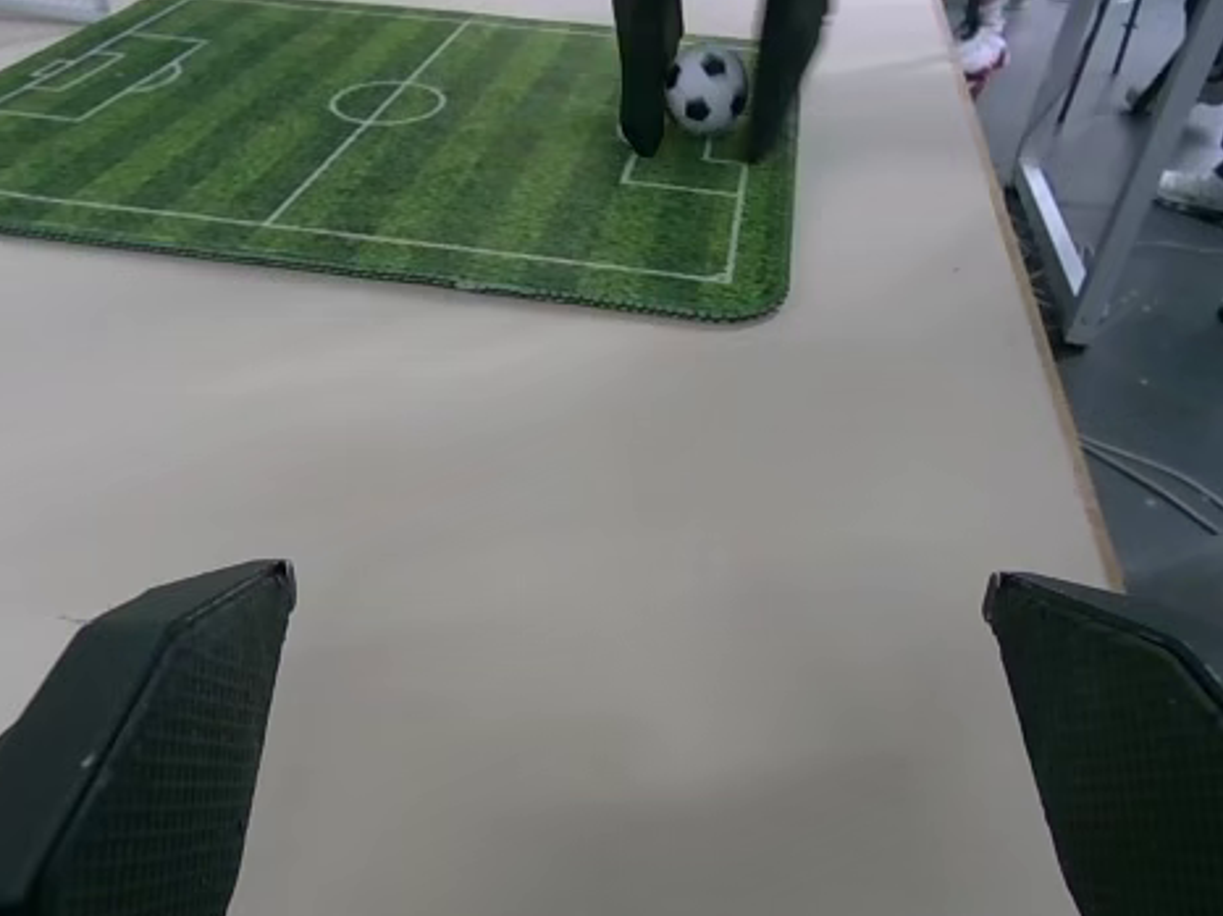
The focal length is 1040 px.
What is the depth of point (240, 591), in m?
0.089
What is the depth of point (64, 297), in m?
0.210
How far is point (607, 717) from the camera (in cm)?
13.1
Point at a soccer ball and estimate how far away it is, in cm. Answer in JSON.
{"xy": [707, 87], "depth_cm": 26.7}
